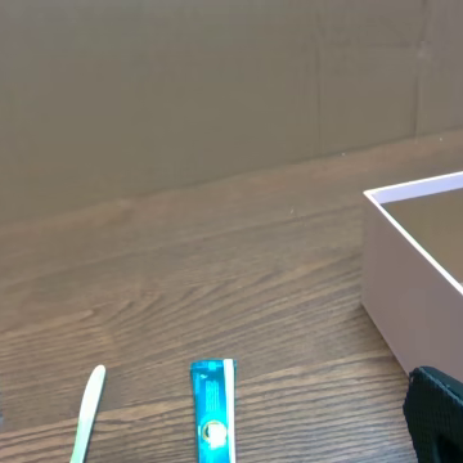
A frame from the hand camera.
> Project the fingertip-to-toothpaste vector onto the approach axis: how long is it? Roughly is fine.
roughly 0.12 m
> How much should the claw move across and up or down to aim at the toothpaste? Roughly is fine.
0.01 m to the right, 0.15 m down
